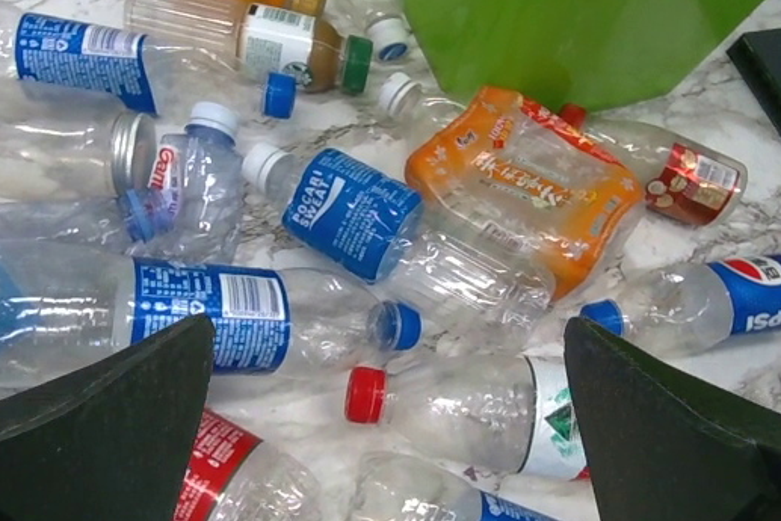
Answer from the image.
Input: Which way should the blue-labelled bottle at (41, 308) slide to get farther from the centre of the photo, right or left?
A. left B. right
Output: A
Input: To remove the blue-labelled bottle at (41, 308) from the shot by discarding one half, right or left, which half goes?
A. left B. right
Output: A
